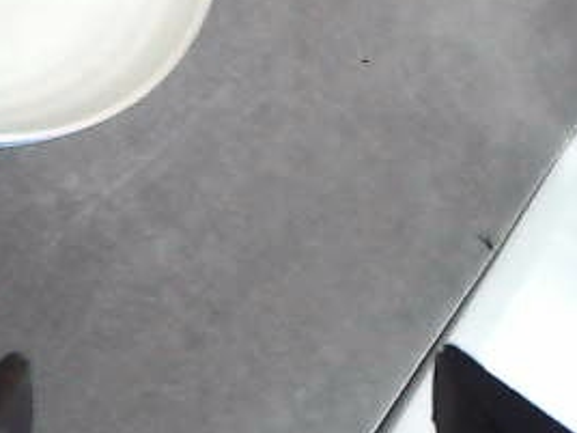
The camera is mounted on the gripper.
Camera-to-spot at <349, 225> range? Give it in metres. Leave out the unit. 0.444
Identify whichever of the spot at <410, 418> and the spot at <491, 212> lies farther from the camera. spot at <491, 212>
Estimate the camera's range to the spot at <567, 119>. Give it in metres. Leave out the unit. 0.543
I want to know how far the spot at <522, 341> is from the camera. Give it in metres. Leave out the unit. 0.467
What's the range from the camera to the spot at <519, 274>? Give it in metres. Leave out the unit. 0.483
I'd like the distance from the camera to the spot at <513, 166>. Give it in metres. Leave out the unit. 0.508
